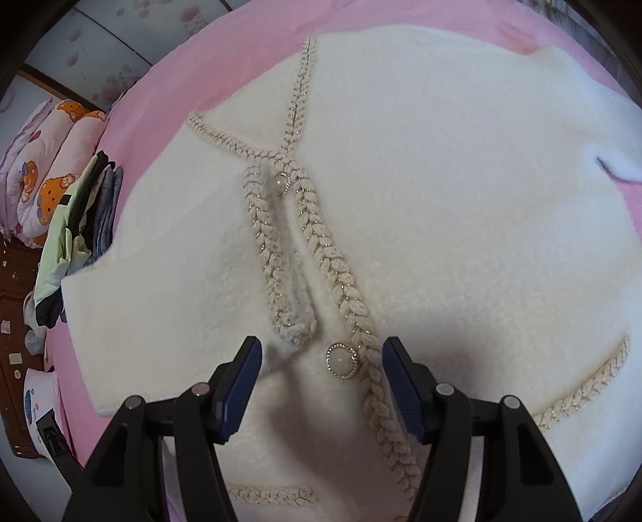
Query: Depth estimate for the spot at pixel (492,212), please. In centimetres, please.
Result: 13 cm
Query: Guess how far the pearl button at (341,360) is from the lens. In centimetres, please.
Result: 14 cm
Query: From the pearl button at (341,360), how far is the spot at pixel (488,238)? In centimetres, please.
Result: 12 cm
